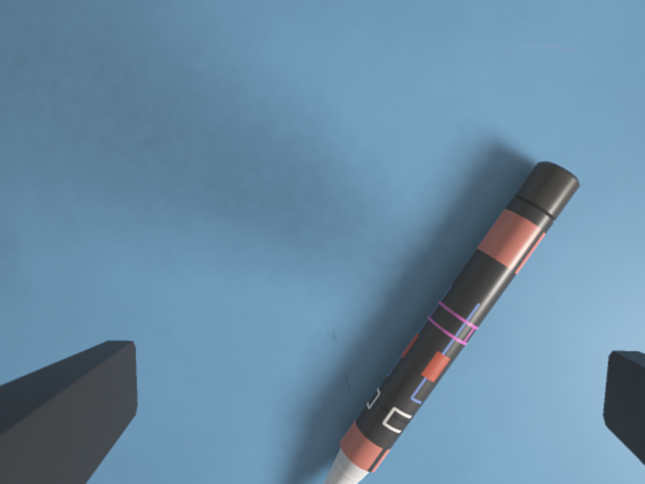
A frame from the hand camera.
Q: how far away is point x=115, y=329 from the marker seen at x=454, y=321
A) 8.6 inches
B) 18.3 inches
C) 4.0 inches
D) 1.9 inches
A: C) 4.0 inches
Q: Find the distance between the marker seen at x=454, y=321 and the camera.
A) 1.5 inches
B) 5.6 inches
C) 2.9 inches
D) 0.8 inches
A: B) 5.6 inches
Q: How far is point x=111, y=80 away from point x=222, y=111?
A) 1.3 inches
B) 0.7 inches
A: A) 1.3 inches
Q: How far is point x=222, y=111 from me, looking through this camera?
A) 5.8 inches
B) 9.9 inches
A: A) 5.8 inches
